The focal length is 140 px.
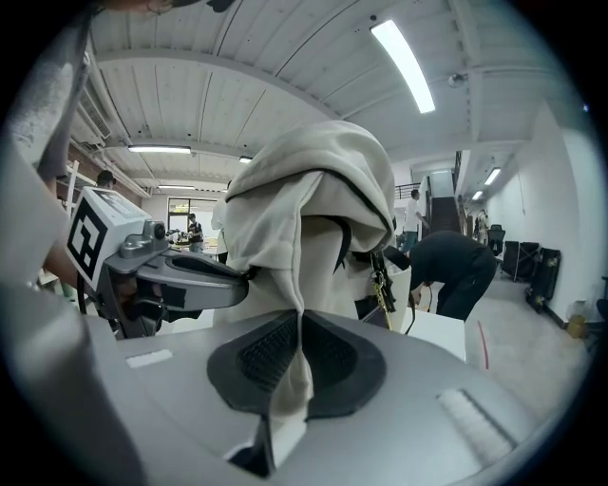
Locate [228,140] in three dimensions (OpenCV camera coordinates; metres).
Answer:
(-1.458, -1.967, 2.262)

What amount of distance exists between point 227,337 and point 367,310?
176 mm

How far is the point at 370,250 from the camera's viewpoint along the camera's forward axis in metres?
0.181

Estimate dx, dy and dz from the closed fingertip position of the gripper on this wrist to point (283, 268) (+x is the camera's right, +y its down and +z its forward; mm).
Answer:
(-8, -32, 2)

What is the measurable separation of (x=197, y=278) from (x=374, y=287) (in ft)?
0.692

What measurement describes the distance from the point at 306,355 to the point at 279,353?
26 millimetres

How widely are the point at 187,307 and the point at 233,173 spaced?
15.236 feet

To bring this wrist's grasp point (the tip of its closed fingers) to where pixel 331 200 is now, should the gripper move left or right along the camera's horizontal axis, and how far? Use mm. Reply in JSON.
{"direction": "right", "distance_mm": 33}

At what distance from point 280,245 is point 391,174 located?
181 mm

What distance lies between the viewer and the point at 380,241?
0.568ft

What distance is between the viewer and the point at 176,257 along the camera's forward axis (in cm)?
13.1

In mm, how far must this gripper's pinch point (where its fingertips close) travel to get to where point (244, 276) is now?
74

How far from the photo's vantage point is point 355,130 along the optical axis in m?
0.140

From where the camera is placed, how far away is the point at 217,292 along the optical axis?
11.6cm

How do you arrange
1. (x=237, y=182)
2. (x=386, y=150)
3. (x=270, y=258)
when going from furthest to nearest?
1. (x=386, y=150)
2. (x=237, y=182)
3. (x=270, y=258)

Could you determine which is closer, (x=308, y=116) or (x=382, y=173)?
(x=382, y=173)

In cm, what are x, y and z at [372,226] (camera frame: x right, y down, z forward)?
(7.9, -1.7, 15.1)

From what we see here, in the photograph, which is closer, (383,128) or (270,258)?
(270,258)

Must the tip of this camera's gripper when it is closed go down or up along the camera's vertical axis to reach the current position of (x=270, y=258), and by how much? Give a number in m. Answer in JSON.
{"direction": "up", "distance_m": 0.039}

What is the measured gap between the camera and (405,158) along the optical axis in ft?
7.419

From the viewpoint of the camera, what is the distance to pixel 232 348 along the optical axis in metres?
0.053

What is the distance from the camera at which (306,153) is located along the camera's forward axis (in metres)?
0.125

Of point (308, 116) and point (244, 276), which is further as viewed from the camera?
point (308, 116)

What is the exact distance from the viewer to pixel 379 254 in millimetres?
187

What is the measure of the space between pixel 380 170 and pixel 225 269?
0.229m

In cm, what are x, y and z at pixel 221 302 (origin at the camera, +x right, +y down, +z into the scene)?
(-7.7, 5.8, 11.9)

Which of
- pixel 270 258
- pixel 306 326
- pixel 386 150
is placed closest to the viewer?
pixel 306 326
